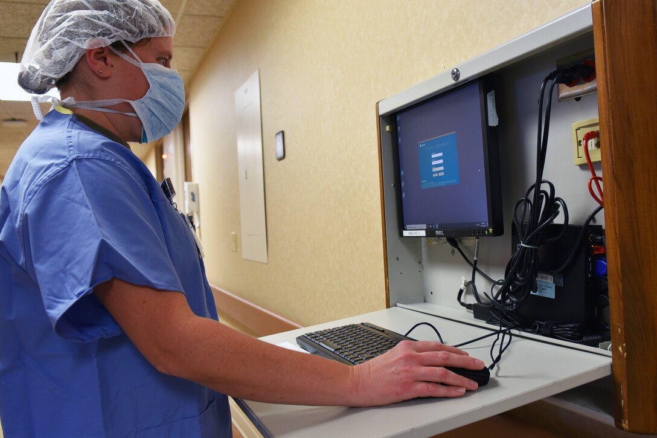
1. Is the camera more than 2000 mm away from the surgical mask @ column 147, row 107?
no
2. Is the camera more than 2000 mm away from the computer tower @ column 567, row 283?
no
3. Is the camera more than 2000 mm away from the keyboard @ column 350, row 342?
no
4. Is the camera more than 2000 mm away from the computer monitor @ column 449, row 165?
no
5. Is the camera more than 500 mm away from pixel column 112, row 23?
yes
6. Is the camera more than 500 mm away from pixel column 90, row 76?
yes
